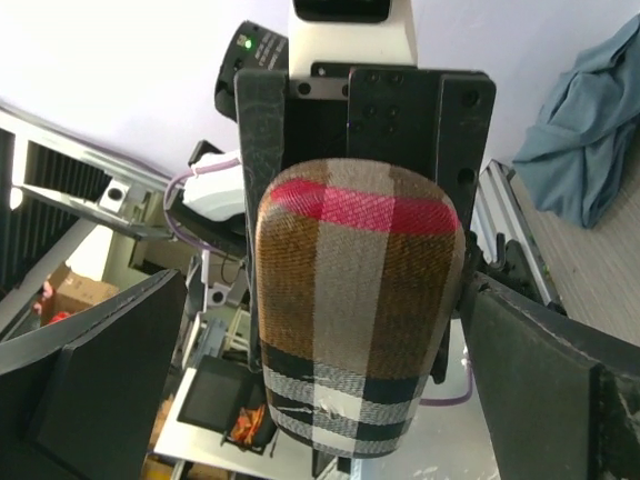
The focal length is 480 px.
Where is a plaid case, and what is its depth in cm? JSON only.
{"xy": [358, 235], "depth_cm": 12.3}
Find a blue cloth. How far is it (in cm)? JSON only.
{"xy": [629, 69], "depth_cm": 49.0}
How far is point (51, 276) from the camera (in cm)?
428.2
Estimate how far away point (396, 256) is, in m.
0.124
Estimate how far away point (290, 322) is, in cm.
14.3
